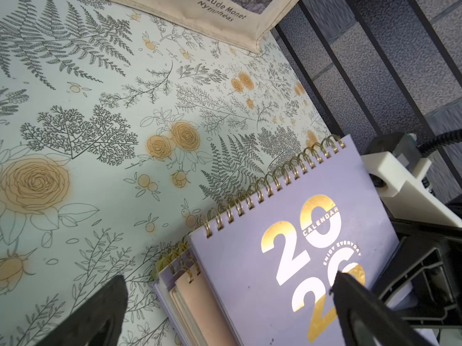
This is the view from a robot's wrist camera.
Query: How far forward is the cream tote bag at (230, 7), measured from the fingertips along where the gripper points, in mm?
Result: To be level with the cream tote bag, the gripper must still advance 358 mm.
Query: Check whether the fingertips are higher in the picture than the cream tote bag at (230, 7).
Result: No.
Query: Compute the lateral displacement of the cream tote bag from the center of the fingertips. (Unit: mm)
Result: The off-center distance of the cream tote bag from the gripper centerline is 4 mm right.
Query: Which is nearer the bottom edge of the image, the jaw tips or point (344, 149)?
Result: The jaw tips are closer to the bottom edge than point (344, 149).
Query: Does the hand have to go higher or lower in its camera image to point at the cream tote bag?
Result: To face the cream tote bag head-on, the arm should shift in its camera frame up.
